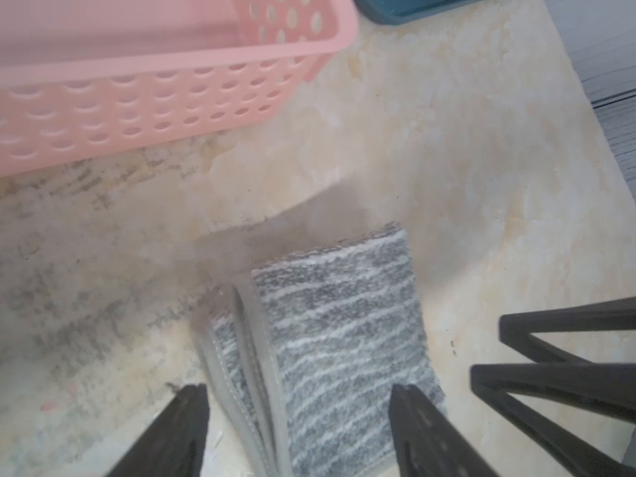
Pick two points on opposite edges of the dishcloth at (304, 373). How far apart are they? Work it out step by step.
Real size ≈ 12.6 cm
Edges: (219, 400), (425, 336)
Size in pixels = sqrt((425 - 219)^2 + (400 - 336)^2) = 216 px
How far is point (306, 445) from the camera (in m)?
0.155
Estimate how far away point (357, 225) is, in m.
0.221
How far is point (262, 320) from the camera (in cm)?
14.7
